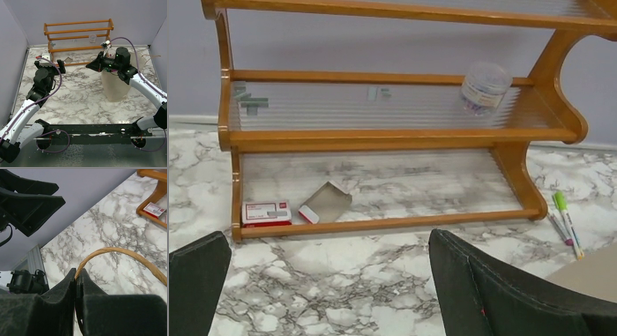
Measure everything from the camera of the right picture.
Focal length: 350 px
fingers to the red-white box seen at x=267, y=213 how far about 35.8 cm
